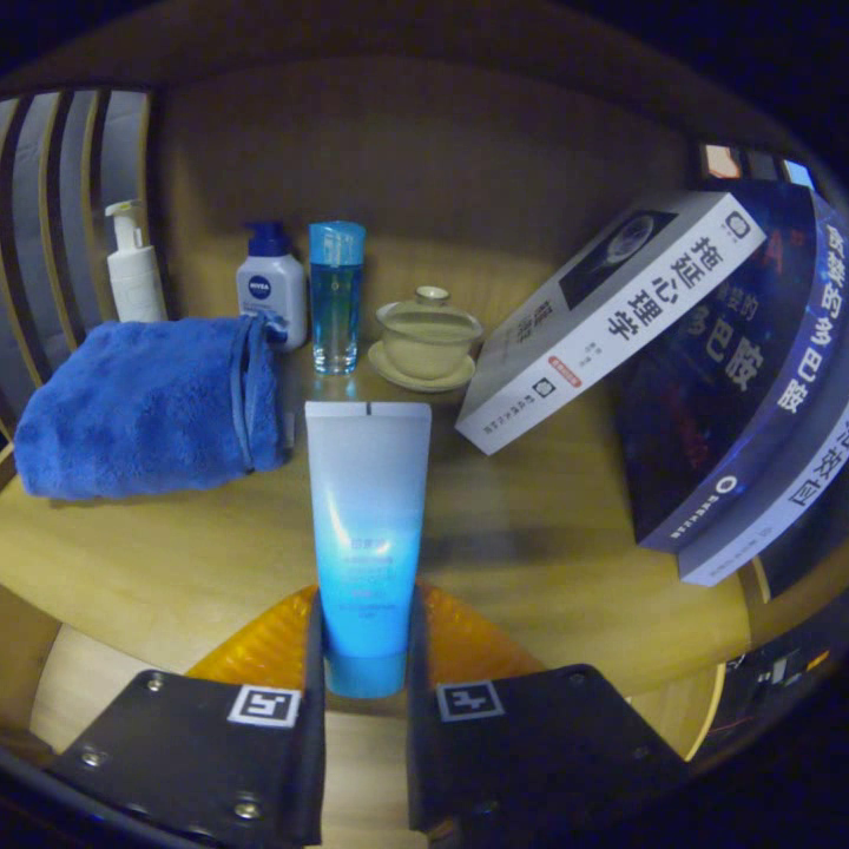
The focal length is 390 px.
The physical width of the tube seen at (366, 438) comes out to 31 millimeters.
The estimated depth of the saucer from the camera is 289 millimeters.
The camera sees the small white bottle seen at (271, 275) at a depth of 283 millimeters.
